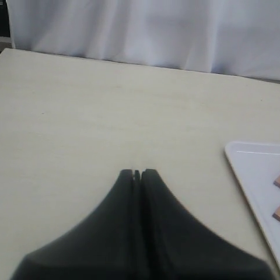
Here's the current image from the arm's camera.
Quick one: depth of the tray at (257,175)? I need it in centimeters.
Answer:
41.1 centimeters.
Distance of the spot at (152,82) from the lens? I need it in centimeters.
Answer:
61.0 centimeters.
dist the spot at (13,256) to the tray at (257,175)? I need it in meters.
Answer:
0.319 meters.
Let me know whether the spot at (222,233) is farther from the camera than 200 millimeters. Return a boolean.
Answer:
True
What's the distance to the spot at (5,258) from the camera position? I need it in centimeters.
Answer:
27.1 centimeters.
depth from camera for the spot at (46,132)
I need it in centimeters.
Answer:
42.5 centimeters.
